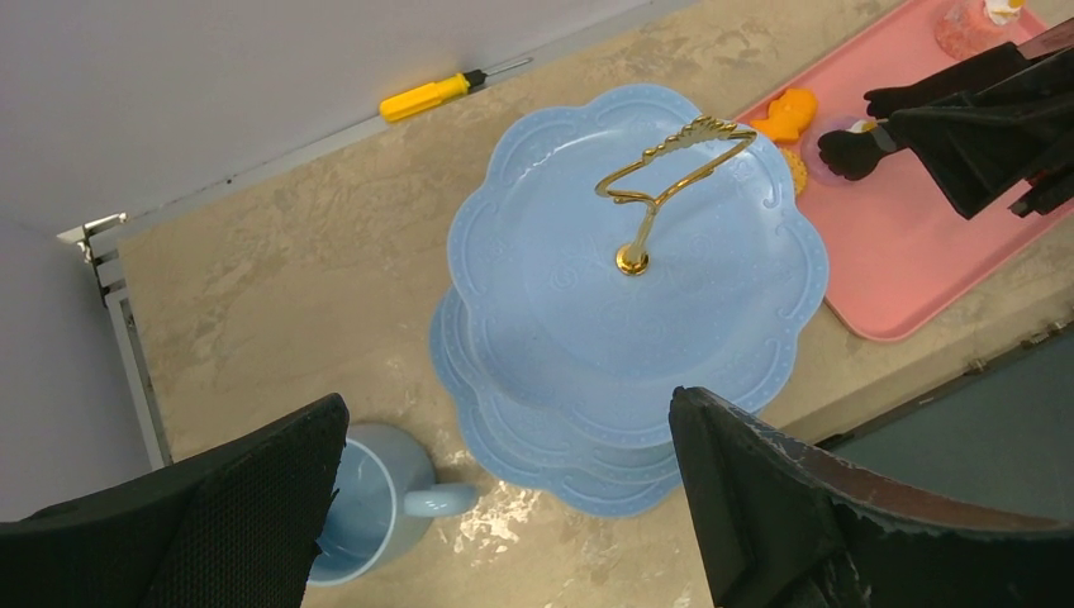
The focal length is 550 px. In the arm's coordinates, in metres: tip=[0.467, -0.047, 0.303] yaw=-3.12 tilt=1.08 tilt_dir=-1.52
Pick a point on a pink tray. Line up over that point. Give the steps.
Pink tray: at (911, 253)
Where the gripper would land: (536, 417)
Gap right in the image ≈ 0.290 m
Gap up in the image ≈ 0.139 m
Image right, in the arm's axes = (cos(yaw), sin(yaw)) = (cos(-3.12), sin(-3.12)) = (-1.000, -0.022)
Image up, in the arm's axes = (-sin(yaw), cos(yaw)) = (0.022, -1.000)
Move = gap right × image right + gap up × image up = 0.290 × (-1.000, -0.022) + 0.139 × (0.022, -1.000) = (-0.287, -0.145) m
Target = tip + move = (0.467, -0.047) + (-0.287, -0.145) = (0.180, -0.192) m
Length of the move = √((-0.287)² + (-0.145)²) = 0.322 m
Lined up before moving (within 0.02 m)? 0.322 ≥ 0.02, so no
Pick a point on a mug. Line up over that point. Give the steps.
Mug: at (427, 499)
Where the gripper would land: (536, 417)
Gap right in the image ≈ -0.080 m
Gap up in the image ≈ -0.044 m
Image right, in the arm's axes = (cos(yaw), sin(yaw)) = (cos(-3.12), sin(-3.12)) = (-1.000, -0.022)
Image up, in the arm's axes = (-sin(yaw), cos(yaw)) = (0.022, -1.000)
Move = gap right × image right + gap up × image up = -0.080 × (-1.000, -0.022) + (-0.044) × (0.022, -1.000) = (0.079, 0.046) m
Target = tip + move = (0.467, -0.047) + (0.079, 0.046) = (0.546, -0.001) m
Length of the move = √(0.079² + 0.046²) = 0.091 m
Lined up before moving (within 0.02 m)? 0.091 ≥ 0.02, so no
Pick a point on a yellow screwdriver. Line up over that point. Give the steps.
Yellow screwdriver: at (423, 98)
Where the gripper would land: (536, 417)
Gap right in the image ≈ -0.117 m
Gap up in the image ≈ 0.296 m
Image right, in the arm's axes = (cos(yaw), sin(yaw)) = (cos(-3.12), sin(-3.12)) = (-1.000, -0.022)
Image up, in the arm's axes = (-sin(yaw), cos(yaw)) = (0.022, -1.000)
Move = gap right × image right + gap up × image up = -0.117 × (-1.000, -0.022) + 0.296 × (0.022, -1.000) = (0.124, -0.293) m
Target = tip + move = (0.467, -0.047) + (0.124, -0.293) = (0.591, -0.340) m
Length of the move = √(0.124² + (-0.293)²) = 0.318 m
Lined up before moving (within 0.02 m)? 0.318 ≥ 0.02, so no
